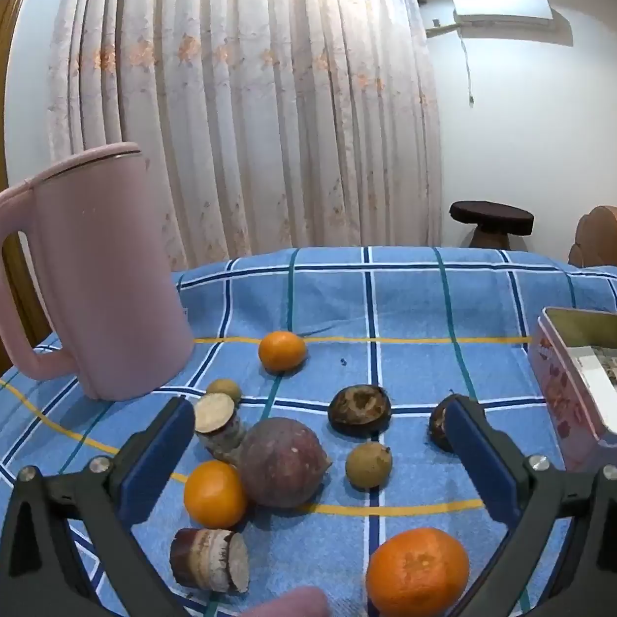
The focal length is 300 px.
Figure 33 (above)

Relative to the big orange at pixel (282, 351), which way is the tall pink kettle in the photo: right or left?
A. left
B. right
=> A
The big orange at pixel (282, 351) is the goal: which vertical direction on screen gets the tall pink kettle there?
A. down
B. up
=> A
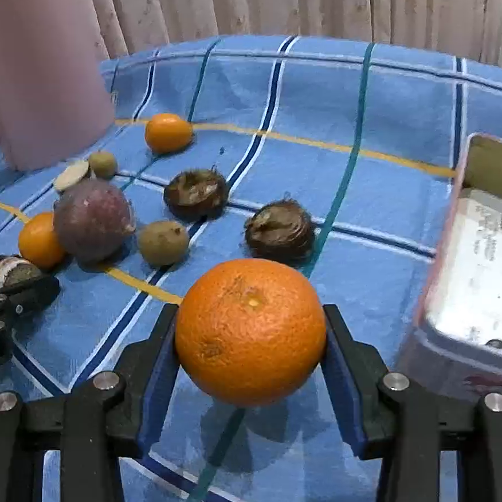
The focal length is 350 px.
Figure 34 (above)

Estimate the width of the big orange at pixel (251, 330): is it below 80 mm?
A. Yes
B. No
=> A
